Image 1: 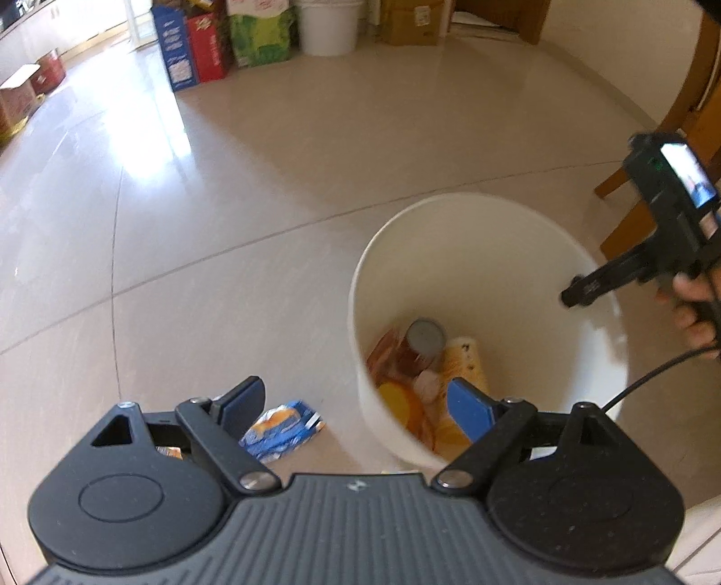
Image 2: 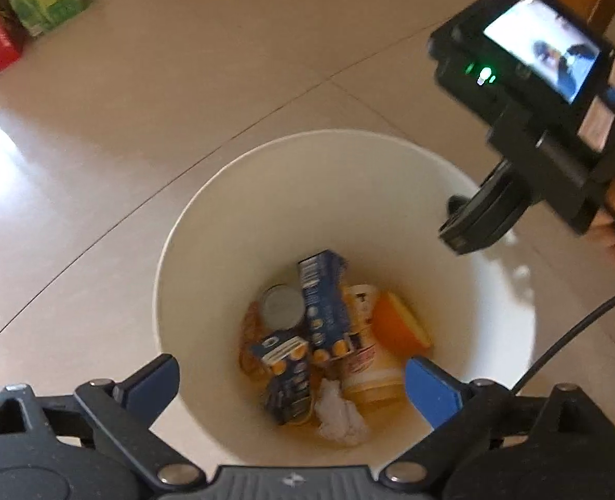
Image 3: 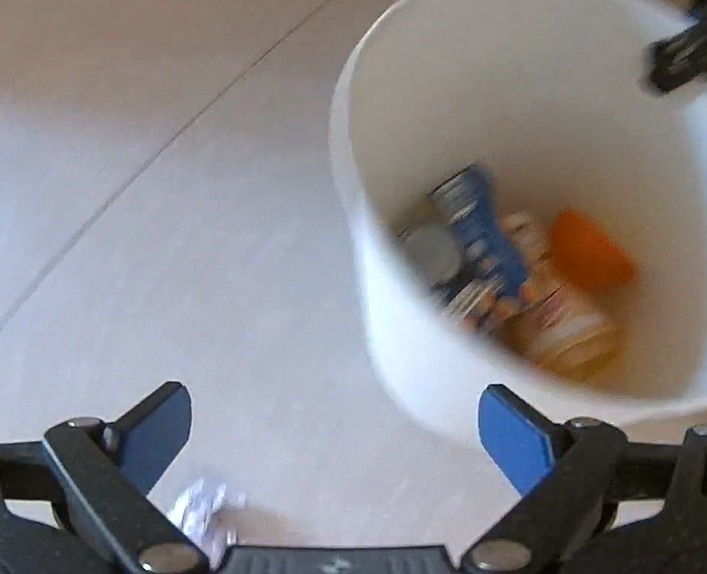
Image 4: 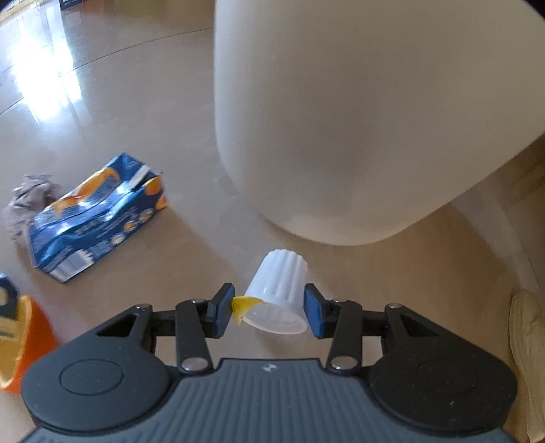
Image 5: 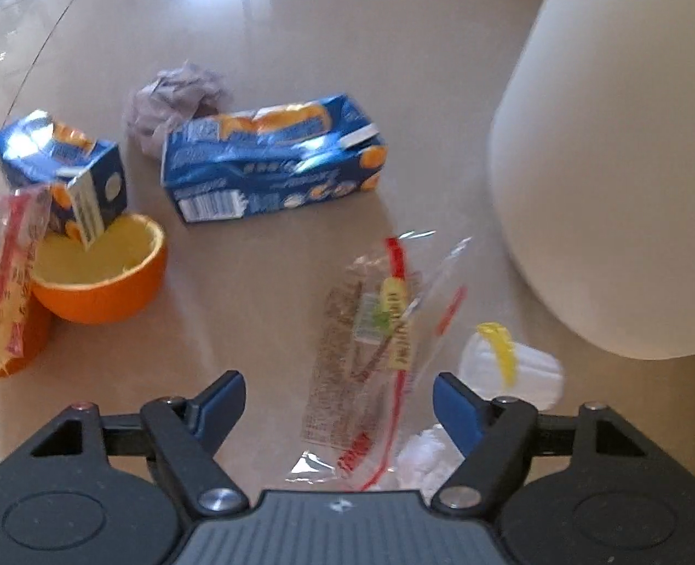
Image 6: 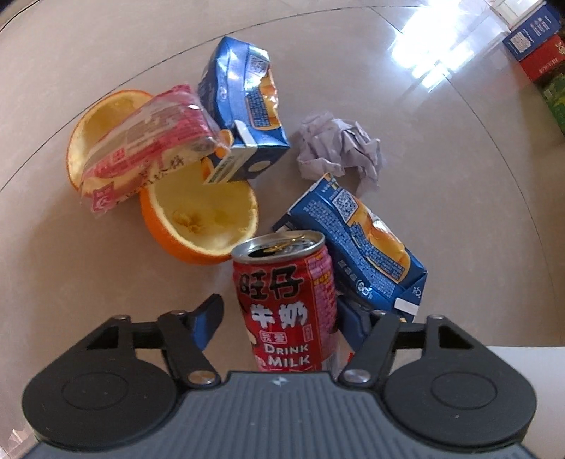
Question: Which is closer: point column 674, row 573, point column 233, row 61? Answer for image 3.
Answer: Point column 674, row 573.

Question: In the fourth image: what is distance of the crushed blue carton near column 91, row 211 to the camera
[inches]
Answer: About 5.9 inches.

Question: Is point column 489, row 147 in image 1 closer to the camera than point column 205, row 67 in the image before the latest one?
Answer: No.

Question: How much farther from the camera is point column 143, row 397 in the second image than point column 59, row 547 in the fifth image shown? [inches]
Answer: 2.5 inches.

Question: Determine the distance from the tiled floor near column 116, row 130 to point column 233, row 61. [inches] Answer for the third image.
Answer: About 5.8 inches.

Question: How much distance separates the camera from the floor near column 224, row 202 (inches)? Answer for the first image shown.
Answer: About 24.2 inches.

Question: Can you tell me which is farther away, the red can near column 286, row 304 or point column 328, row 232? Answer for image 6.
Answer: Point column 328, row 232.

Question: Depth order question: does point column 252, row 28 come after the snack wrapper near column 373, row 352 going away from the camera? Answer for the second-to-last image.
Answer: Yes.

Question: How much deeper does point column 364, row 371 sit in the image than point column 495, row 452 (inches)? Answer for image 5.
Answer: About 5.3 inches.

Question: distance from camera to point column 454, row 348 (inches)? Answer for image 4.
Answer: About 2.2 inches.

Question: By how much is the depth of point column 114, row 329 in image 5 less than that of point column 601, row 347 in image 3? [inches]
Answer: 5.4 inches.

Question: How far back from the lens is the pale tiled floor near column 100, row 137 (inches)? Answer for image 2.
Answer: About 24.9 inches.

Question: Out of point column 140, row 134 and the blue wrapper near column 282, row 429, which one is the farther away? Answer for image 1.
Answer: Point column 140, row 134.

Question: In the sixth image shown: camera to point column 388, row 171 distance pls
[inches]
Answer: About 9.0 inches.

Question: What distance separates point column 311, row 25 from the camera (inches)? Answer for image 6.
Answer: About 10.2 inches.

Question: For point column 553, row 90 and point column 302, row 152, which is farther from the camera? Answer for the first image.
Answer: Point column 553, row 90.

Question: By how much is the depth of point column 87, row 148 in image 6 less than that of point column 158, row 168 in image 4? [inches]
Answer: 2.8 inches.

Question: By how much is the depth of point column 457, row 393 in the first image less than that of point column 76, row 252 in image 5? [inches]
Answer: 2.3 inches.

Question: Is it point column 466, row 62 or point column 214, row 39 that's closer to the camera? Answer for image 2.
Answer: Point column 466, row 62.

